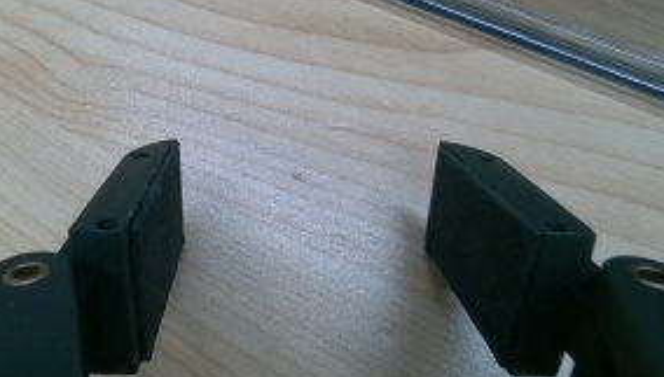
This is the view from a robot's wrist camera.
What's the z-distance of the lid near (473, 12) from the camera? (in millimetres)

Around 143 mm

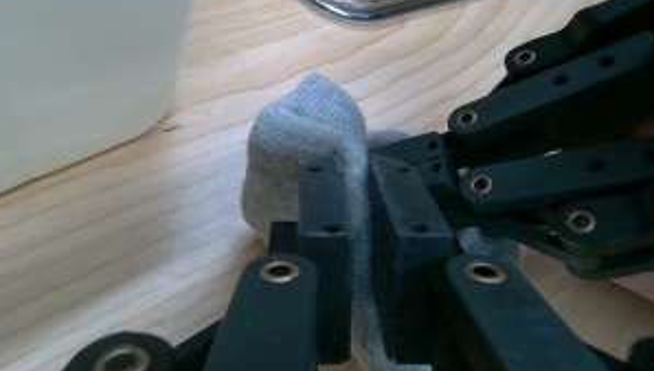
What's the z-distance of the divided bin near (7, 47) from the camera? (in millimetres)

Around 87 mm

